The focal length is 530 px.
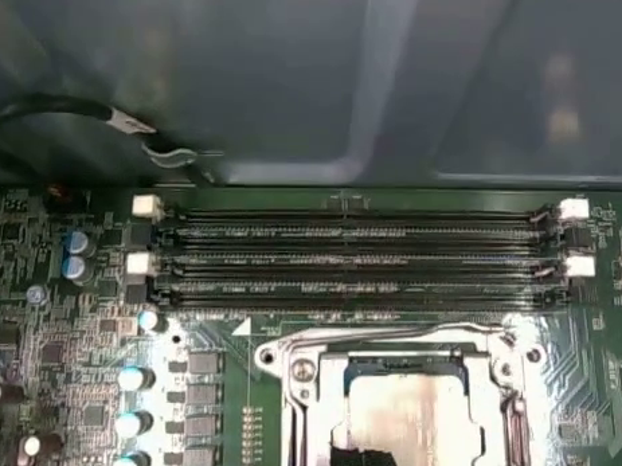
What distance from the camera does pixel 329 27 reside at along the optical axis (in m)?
0.121

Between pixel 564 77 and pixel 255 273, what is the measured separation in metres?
0.115

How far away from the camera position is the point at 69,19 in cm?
12.0

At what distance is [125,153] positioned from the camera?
182 millimetres

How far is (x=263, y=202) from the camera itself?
20.2 centimetres

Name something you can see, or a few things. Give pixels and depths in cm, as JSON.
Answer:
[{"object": "metal-framed motherboard socket", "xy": [304, 374], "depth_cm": 18.0}, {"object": "cpu", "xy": [426, 410], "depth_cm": 17.4}]

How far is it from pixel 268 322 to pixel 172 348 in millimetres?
35

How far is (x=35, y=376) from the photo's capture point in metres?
0.184

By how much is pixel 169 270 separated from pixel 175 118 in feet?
0.170

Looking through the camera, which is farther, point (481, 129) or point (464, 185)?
point (464, 185)

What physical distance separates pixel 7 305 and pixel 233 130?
10.4cm

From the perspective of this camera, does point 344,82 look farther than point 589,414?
No

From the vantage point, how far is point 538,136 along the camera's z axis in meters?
0.167

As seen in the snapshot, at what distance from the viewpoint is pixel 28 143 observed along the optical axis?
6.60 inches

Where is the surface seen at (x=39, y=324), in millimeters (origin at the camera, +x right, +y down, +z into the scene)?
(-96, 33, 189)

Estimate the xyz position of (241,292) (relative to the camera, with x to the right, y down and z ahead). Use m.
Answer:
(-0.025, 0.021, 0.189)

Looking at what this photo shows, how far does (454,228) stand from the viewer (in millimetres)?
197

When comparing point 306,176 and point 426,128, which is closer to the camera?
point 426,128
